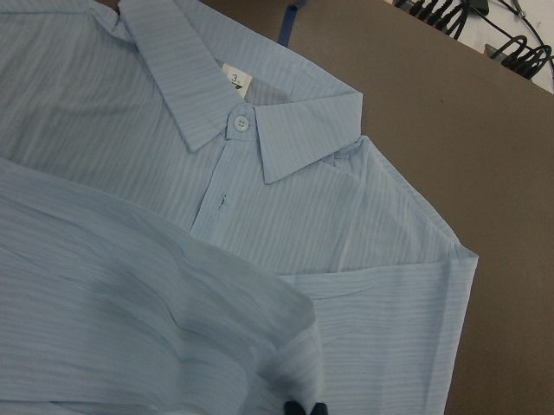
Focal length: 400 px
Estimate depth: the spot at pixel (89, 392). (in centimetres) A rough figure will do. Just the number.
24

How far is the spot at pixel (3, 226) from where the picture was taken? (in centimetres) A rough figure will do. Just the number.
24

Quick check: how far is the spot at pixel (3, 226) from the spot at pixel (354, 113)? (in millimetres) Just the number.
286

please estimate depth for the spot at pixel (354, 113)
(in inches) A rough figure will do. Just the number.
15

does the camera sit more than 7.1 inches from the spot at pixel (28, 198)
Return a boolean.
True

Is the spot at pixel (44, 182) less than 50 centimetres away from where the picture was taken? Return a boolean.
True

